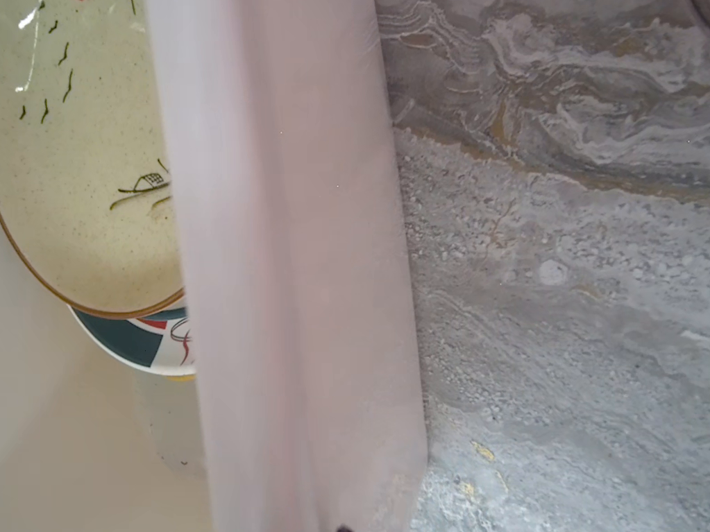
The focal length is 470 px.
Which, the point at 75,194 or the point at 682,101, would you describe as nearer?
the point at 682,101

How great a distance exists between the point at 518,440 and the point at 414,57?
0.561 feet

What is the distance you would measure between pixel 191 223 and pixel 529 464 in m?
0.205

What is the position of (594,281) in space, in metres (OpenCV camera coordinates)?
(0.096, 0.007, 0.209)

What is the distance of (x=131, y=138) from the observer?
0.219 m

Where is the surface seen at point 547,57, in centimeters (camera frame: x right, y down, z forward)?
(7.7, -8.0, 21.1)

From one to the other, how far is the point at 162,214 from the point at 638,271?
0.682 ft

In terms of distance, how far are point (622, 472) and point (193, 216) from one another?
21.4 centimetres

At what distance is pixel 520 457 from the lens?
22.1 cm

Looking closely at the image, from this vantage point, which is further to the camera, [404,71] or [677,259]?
[404,71]

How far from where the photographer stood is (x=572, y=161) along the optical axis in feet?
0.687

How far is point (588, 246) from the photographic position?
209mm

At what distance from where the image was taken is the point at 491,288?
22.1cm

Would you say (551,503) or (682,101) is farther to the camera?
(551,503)

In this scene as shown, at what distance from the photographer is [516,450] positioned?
0.221 meters

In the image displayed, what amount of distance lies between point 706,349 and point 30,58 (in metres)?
0.314

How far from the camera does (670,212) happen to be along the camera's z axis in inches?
7.87

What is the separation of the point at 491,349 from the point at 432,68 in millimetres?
123

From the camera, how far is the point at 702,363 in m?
0.199

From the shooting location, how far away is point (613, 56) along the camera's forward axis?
0.203 meters

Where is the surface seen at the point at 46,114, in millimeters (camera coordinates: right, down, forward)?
(-152, -70, 214)
